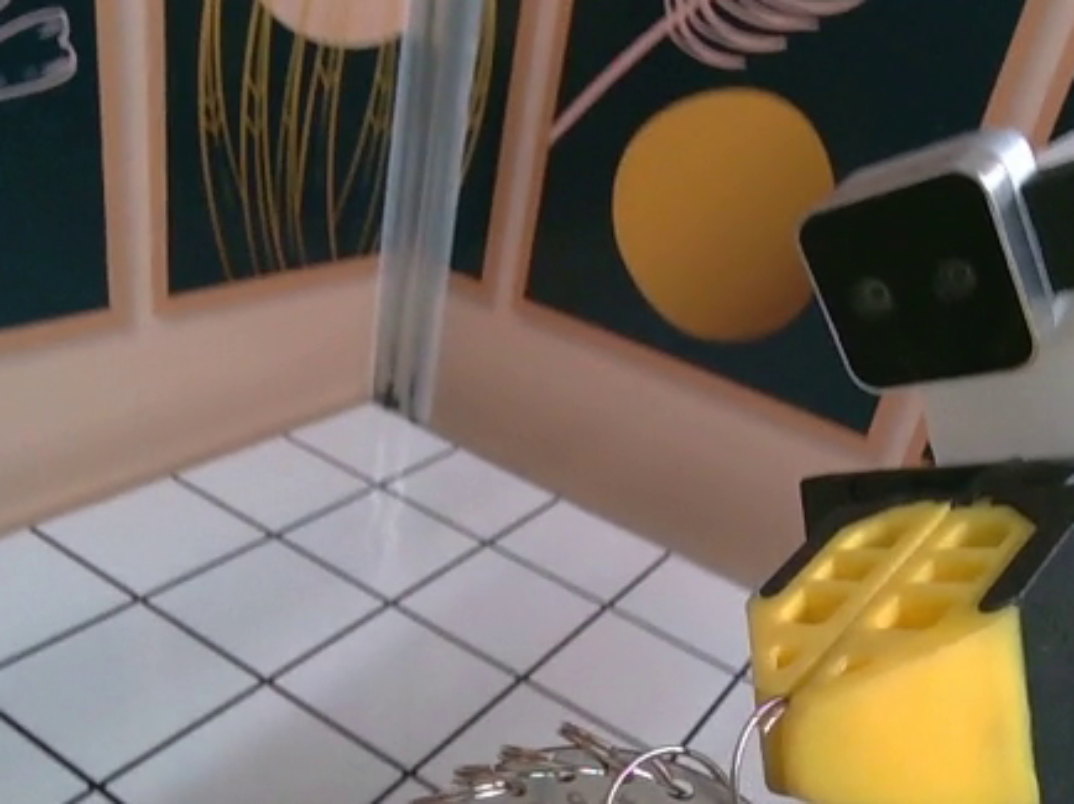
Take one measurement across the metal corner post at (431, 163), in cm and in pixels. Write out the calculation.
Actual size ≈ 5.9 cm
Edge pixels: (388, 158), (462, 168)
Size in the image = sqrt((462 - 388)^2 + (168 - 158)^2) = 75 px
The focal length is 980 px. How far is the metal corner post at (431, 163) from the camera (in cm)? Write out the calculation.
Depth = focal length * actual size / size in the image = 980 * 5.9 / 75 = 77.1 cm
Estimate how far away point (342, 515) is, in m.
0.679
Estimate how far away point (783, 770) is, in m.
0.144
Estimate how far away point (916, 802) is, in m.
0.144
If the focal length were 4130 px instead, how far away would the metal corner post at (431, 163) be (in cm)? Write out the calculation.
Depth = focal length * actual size / size in the image = 4130 * 5.9 / 75 = 324.9 cm
